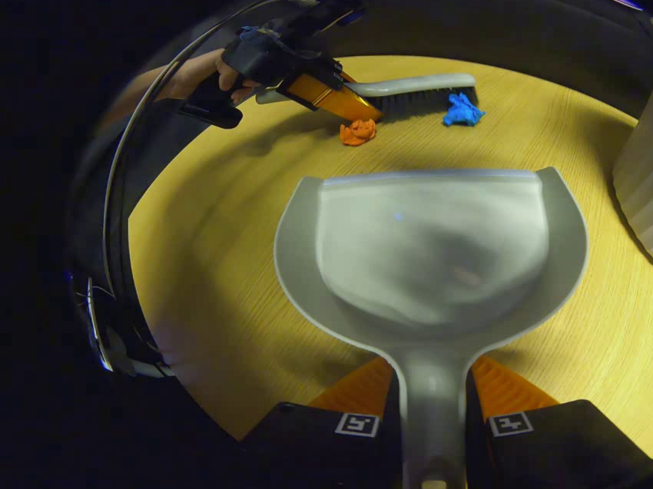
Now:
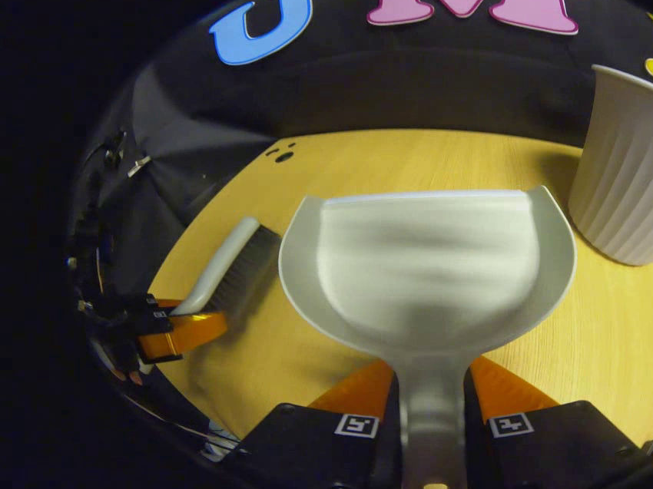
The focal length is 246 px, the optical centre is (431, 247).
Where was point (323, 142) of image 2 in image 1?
[453, 64]
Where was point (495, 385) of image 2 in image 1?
on the gripper
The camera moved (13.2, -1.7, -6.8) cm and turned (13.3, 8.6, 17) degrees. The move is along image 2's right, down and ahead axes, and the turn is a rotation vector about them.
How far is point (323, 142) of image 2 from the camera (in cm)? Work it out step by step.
In image 1: (453, 64)
Lens distortion: too large to triangulate
Depth by eye: about 49.4 cm
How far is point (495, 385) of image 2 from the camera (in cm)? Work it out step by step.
In image 1: it moves with the camera, so can't triangulate
Depth by eye: about 10.2 cm
